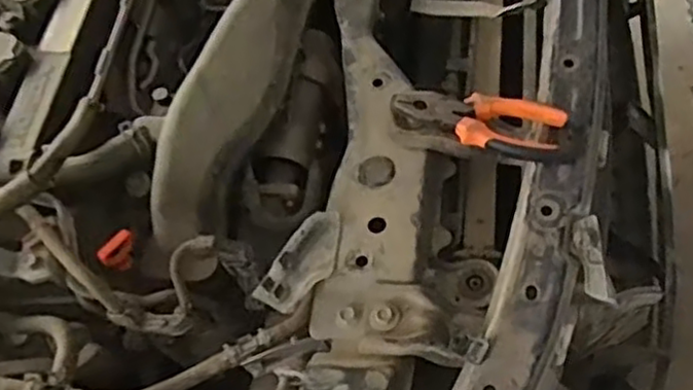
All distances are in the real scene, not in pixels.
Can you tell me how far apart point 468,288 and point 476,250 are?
0.043 meters

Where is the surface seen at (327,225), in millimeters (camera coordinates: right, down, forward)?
(-13, 25, 586)

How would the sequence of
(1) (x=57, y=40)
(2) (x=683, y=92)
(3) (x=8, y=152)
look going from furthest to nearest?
(2) (x=683, y=92) → (1) (x=57, y=40) → (3) (x=8, y=152)

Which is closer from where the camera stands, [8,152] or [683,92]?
[8,152]

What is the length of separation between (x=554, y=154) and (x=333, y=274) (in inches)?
8.31

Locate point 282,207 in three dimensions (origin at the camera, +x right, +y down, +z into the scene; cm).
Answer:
(-5.3, 1.2, 65.1)

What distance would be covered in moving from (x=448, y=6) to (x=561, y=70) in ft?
0.510

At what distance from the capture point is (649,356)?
2.517 feet

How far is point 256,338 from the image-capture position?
0.565 meters

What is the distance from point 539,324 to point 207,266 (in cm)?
27.0

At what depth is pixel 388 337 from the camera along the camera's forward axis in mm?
529

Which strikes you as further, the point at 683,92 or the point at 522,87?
the point at 683,92

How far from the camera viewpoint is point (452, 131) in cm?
60.9

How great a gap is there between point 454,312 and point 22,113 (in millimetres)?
397

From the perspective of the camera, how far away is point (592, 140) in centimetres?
60.6

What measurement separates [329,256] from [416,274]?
7.0 cm

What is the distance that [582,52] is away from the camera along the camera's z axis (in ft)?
2.134

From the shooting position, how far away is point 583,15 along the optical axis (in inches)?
26.72

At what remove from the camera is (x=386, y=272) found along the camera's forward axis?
55.4 centimetres

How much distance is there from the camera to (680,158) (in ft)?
5.204

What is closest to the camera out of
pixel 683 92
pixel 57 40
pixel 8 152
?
pixel 8 152

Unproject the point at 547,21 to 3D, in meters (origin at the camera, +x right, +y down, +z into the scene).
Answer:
(0.199, -0.172, 0.698)
